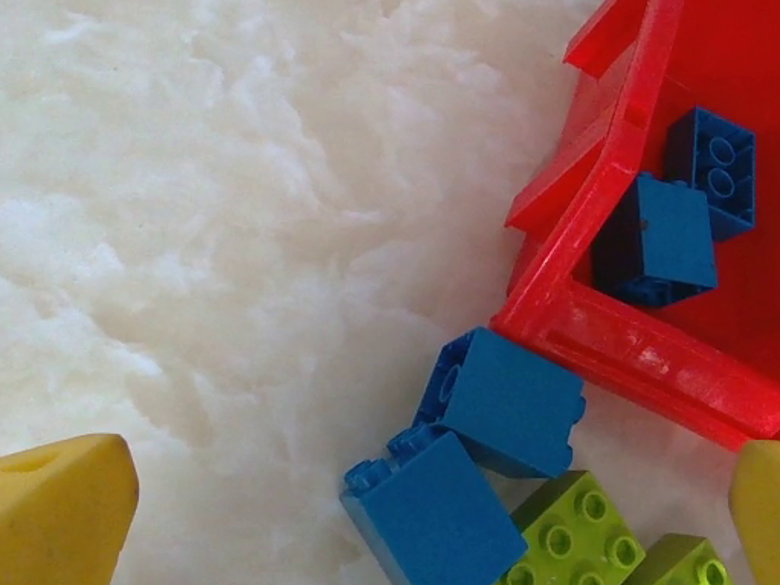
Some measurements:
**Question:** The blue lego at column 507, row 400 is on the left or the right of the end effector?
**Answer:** right

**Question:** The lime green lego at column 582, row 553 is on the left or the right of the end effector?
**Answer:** right

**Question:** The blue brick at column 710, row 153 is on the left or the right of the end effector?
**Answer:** right

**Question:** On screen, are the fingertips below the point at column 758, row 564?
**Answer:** no

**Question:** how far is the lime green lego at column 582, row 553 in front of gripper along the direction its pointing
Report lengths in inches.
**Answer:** about 2.0 inches

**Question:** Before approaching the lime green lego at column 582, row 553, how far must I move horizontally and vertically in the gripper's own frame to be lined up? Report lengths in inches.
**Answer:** 1.8 inches right / 3.5 inches down

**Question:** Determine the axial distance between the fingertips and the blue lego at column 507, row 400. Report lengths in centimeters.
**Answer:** about 6.9 centimeters

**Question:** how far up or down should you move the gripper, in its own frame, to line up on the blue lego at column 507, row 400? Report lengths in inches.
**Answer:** 1.8 inches down

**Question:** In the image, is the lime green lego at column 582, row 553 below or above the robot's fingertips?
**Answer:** below

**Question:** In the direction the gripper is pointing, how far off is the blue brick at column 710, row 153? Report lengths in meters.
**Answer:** about 0.172 meters

